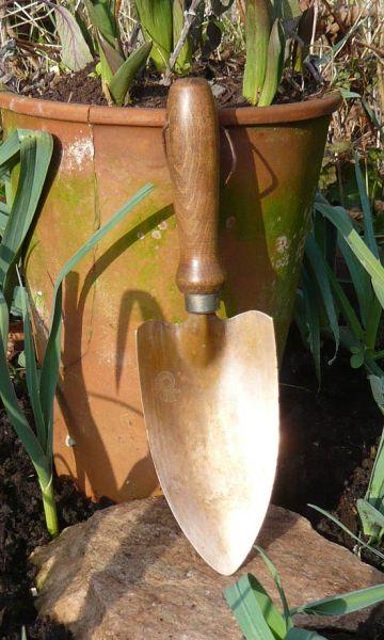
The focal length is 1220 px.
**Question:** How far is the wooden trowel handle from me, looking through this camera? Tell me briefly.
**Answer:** I'd say 0.662 meters.

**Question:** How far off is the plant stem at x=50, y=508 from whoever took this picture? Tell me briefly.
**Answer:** That's 0.754 meters.

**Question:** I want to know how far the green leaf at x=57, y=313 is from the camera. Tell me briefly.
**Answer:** The green leaf at x=57, y=313 sits about 0.706 meters away.

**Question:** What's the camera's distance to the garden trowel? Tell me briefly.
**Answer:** I'd estimate 0.731 meters.

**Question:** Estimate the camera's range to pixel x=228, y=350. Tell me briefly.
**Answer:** 0.729 meters.

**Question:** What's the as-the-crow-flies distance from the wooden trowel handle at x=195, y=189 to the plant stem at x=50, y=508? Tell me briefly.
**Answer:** Roughly 0.226 meters.

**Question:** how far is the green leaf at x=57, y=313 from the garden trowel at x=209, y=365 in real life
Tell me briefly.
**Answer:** Looks like 0.097 meters.

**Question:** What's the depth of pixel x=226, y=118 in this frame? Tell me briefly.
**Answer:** Pixel x=226, y=118 sits about 0.672 meters away.

